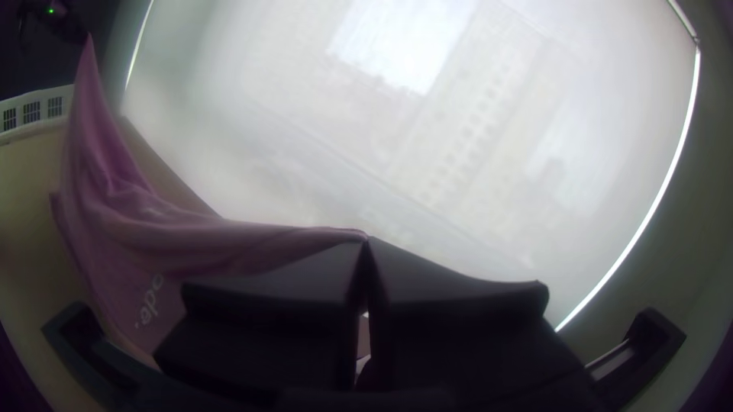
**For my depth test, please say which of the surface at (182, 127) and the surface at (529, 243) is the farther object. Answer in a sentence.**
From the camera's viewpoint, the farther of the surface at (182, 127) and the surface at (529, 243) is the surface at (182, 127).

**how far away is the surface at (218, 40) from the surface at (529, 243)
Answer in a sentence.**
The actual distance between the surface at (529, 243) and the surface at (218, 40) is close to 977 millimetres.

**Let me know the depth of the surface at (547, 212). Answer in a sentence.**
The surface at (547, 212) lies at roughly 493 millimetres from the camera.

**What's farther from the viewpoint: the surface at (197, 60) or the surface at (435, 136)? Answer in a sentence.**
Of the surface at (197, 60) and the surface at (435, 136), the more remote from the camera is the surface at (197, 60).

